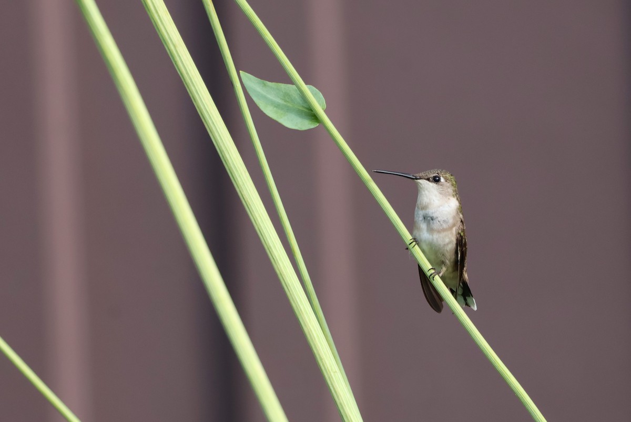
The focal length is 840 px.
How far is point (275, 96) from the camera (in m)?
0.18
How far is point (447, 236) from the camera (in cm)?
33.8
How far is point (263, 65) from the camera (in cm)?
41.9
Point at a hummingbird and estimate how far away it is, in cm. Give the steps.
Pixel: (439, 235)
Opposite edges: (427, 171), (461, 305)
Apparent size = √((461 − 427)² + (305 − 171)²) = 138 px
Real size ≈ 5.6 cm
Depth = focal length × real size / apparent size = 840 × 5.6 / 138 = 34.1 cm
